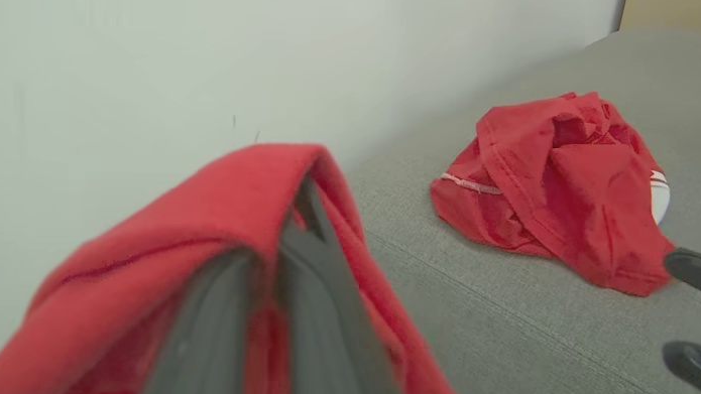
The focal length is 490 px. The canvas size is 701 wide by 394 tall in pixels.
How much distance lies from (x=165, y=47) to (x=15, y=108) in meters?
0.17

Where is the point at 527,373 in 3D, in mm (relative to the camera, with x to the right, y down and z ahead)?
(143, 144, 439)

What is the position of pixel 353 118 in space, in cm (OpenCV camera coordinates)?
(0.5, -12.8, 79.3)

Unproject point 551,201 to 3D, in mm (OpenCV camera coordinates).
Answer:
(181, 2, 479)

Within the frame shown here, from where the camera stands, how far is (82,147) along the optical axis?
0.47 meters

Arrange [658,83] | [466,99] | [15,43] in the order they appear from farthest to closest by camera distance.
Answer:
1. [466,99]
2. [658,83]
3. [15,43]

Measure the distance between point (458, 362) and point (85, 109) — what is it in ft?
1.44

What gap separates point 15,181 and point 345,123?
0.49m

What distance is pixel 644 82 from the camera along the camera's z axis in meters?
0.86

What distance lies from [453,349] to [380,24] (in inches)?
19.50

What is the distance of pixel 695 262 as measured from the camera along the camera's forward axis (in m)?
0.21

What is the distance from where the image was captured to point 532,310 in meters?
0.45

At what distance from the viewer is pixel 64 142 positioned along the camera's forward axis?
1.502ft

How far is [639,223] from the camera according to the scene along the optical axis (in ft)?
1.55

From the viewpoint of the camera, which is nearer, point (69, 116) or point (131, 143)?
point (69, 116)

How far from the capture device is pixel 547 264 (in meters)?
0.47

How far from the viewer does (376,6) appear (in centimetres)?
73.2

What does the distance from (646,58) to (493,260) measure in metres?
0.72

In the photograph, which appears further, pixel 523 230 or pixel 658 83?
pixel 658 83

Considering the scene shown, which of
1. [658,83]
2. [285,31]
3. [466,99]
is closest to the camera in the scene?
[285,31]

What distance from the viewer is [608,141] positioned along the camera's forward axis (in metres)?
0.49

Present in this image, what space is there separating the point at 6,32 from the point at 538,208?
0.51 meters

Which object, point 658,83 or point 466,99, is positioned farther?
point 466,99
